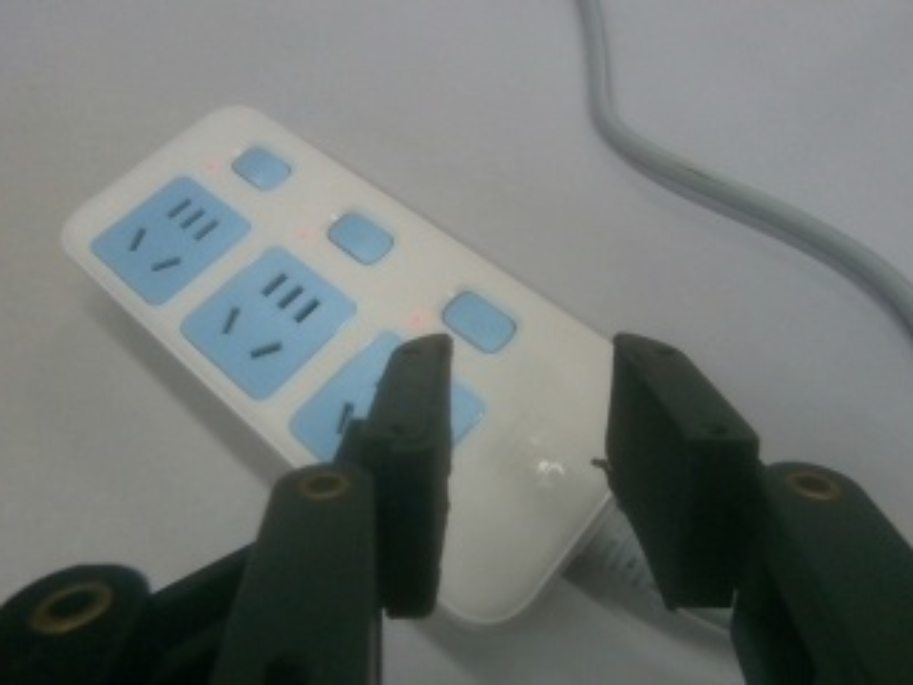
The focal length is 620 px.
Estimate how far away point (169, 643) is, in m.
0.060
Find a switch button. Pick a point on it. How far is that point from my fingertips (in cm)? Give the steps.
Where the fingertips would meet: at (524, 378), depth ≈ 11.2 cm
Switch button: at (480, 321), depth ≈ 15.4 cm
Ahead = object depth − fingertip depth = 15.4 − 11.2 = 4.2 cm
Right of the fingertips ≈ -0.8 cm
Down from the fingertips ≈ -1.2 cm
Straight-line distance = √(ahead² + right² + down²) = √(4.2² + (-0.8)² + (-1.2)²) = 4.4 cm
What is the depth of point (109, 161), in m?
0.225
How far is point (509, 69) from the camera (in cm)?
23.7
